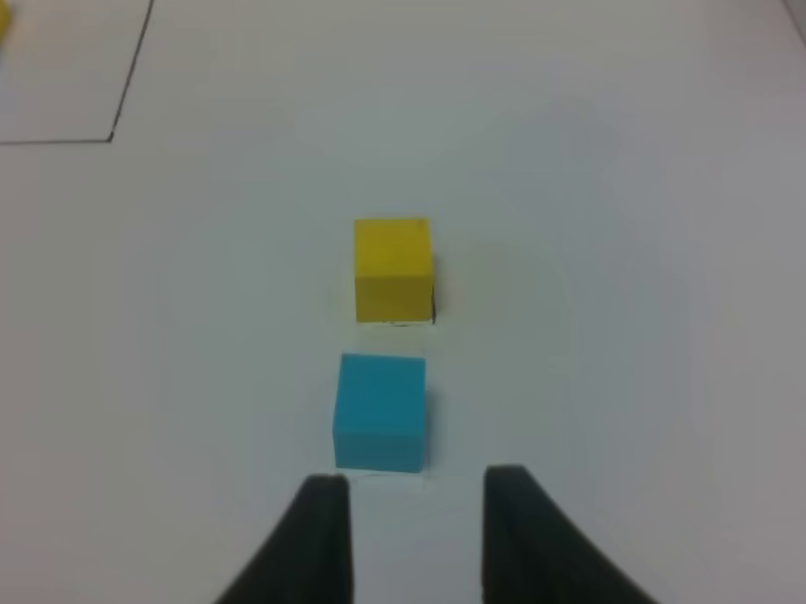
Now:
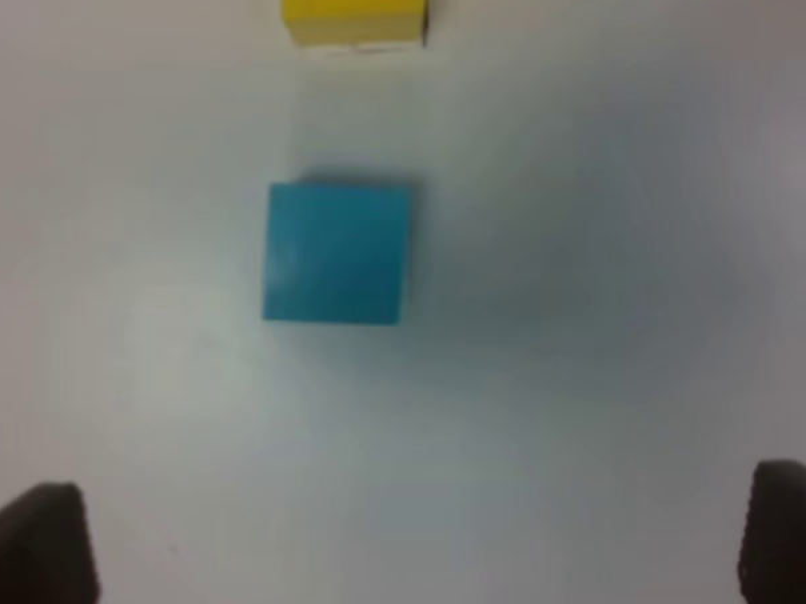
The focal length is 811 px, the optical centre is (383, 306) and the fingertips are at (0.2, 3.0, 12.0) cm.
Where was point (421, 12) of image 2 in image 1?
[430, 297]
